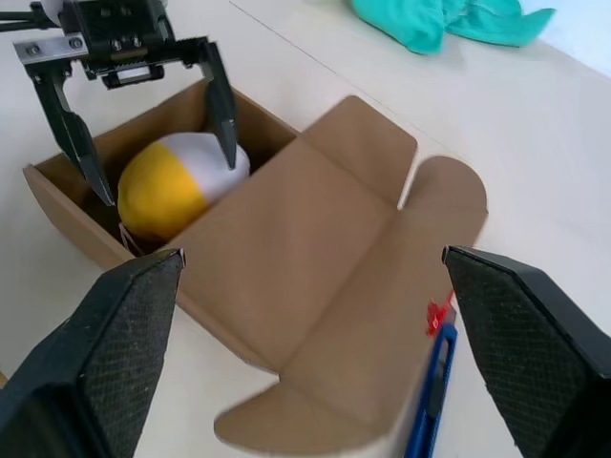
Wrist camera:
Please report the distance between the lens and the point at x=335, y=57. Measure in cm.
roughly 44.8 cm
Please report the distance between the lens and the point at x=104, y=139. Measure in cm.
roughly 22.6 cm
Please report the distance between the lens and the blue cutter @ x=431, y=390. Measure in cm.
roughly 22.9 cm
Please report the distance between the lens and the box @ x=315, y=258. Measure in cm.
roughly 23.0 cm
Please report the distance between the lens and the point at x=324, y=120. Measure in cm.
roughly 26.9 cm
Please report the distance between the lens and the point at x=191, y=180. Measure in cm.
roughly 22.5 cm
